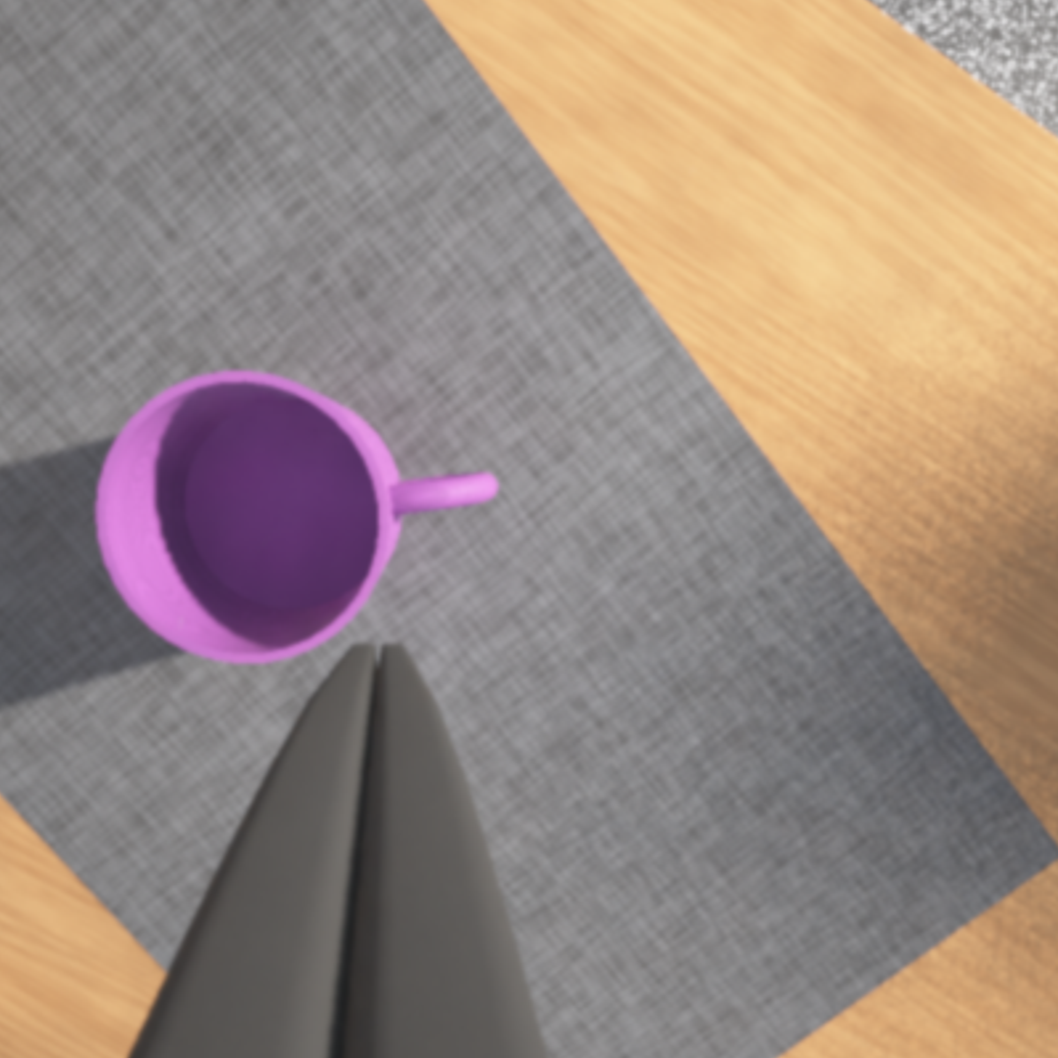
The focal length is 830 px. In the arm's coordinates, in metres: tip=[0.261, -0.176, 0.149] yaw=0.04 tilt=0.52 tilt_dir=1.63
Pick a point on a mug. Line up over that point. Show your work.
Mug: at (255, 515)
Spot straight below the gripper: (414, 551)
Offset right in the image ≈ -0.064 m
Offset up in the image ≈ 0.015 m
Image right, in the arm's axes = (cos(yaw), sin(yaw)) = (cos(0.04), sin(0.04)) = (0.999, 0.040)
Image up, in the arm's axes = (-sin(yaw), cos(yaw)) = (-0.040, 0.999)
Move = offset right × image right + offset up × image up = -0.064 × (0.999, 0.040) + 0.015 × (-0.040, 0.999) = (-0.065, 0.012) m
Target = tip + move = (0.261, -0.176) + (-0.065, 0.012) = (0.196, -0.164) m
Length of the move = √((-0.065)² + 0.012²) = 0.066 m
Lined up to begin with (within 0.02 m)? 0.066 ≥ 0.02, so no
